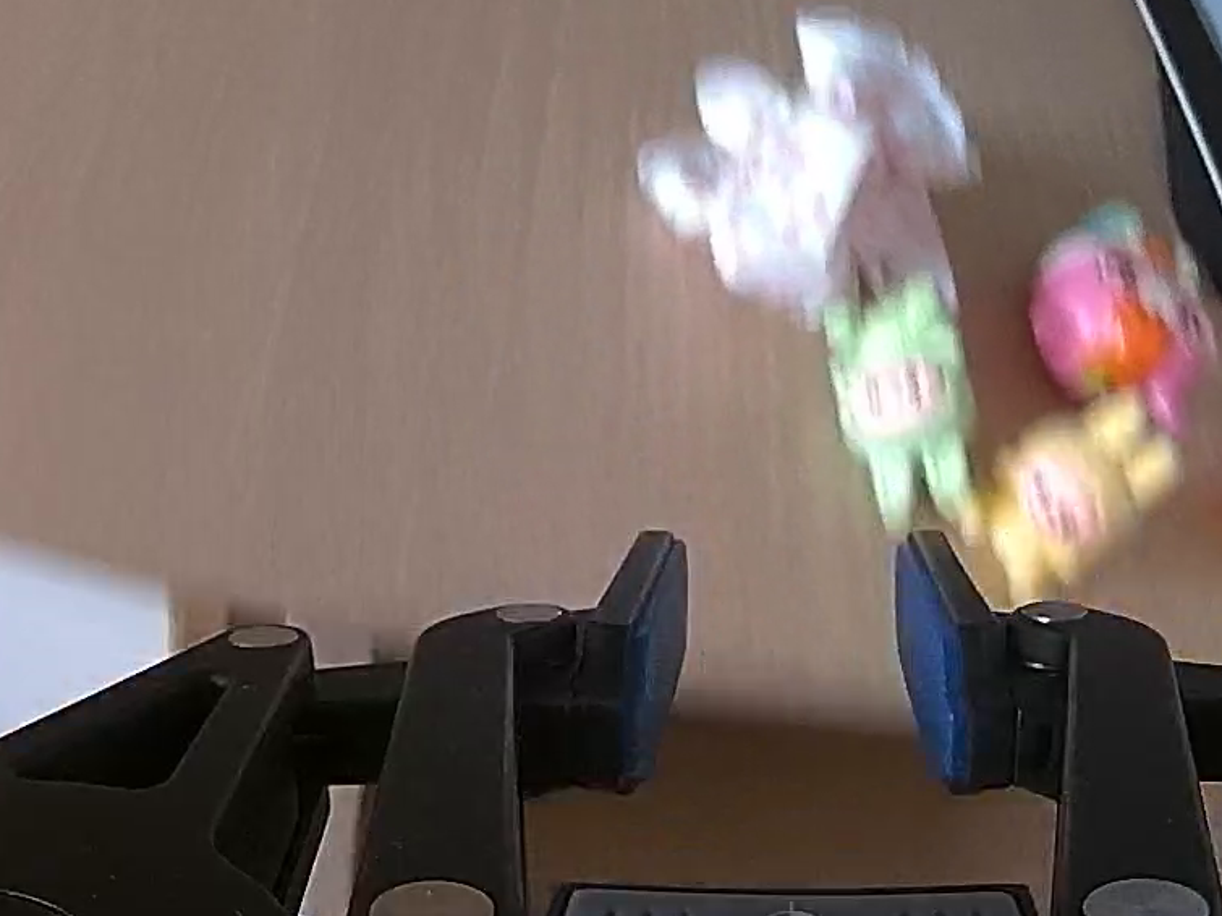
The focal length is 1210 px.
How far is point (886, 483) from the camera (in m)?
0.262
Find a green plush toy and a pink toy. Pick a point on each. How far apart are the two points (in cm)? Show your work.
Green plush toy: pixel (895, 356), depth ≈ 25.7 cm
Pink toy: pixel (1120, 313), depth ≈ 28.1 cm
Gap across the image ≈ 5.7 cm
Depth gap = 28.1 - 25.7 = 2.4 cm
Total distance = √(gap across the image² + depth gap²) = √(5.7² + 2.4²) = 6.2 cm
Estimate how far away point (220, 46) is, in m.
0.264
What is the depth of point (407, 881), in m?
0.063
